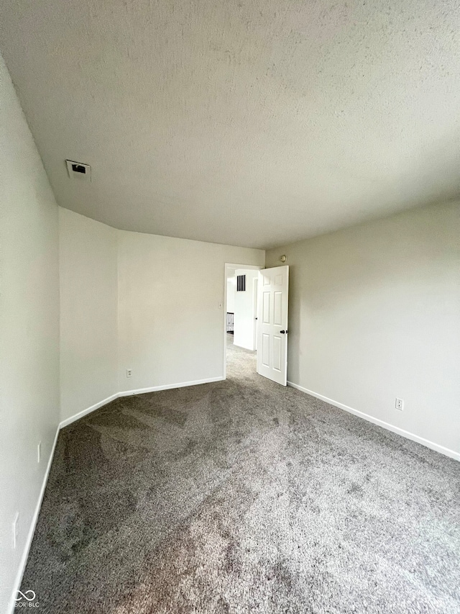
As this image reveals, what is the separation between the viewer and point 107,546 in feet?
4.68

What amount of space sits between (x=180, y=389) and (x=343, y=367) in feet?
8.22

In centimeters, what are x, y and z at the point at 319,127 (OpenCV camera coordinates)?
(52, -104, 141)

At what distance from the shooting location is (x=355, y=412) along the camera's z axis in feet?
10.4

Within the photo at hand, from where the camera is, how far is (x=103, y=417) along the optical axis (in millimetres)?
3002

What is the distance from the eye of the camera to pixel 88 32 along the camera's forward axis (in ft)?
3.04

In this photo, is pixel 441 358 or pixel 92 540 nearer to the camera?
pixel 92 540

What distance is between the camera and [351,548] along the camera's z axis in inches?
57.1

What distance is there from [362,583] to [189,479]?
4.10 ft

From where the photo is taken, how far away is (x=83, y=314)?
3.00m

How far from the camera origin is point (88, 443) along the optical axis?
2479mm

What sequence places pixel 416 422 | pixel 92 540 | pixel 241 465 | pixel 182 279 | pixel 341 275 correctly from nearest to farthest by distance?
1. pixel 92 540
2. pixel 241 465
3. pixel 416 422
4. pixel 341 275
5. pixel 182 279

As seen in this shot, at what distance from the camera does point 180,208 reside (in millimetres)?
2678

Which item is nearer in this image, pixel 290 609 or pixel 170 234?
pixel 290 609

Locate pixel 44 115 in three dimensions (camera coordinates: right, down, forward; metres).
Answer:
(-1.02, -1.05, 1.34)

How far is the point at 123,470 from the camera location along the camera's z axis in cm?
209

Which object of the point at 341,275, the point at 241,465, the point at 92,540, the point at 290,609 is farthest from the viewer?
the point at 341,275

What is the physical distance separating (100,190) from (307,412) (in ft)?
11.4

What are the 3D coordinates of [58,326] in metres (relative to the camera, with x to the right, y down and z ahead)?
(-1.83, 0.21, 2.61)

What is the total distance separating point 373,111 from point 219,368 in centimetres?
397

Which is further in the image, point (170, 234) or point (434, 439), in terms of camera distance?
point (170, 234)

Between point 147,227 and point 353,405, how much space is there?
369 cm

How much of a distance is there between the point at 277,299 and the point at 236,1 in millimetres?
3736
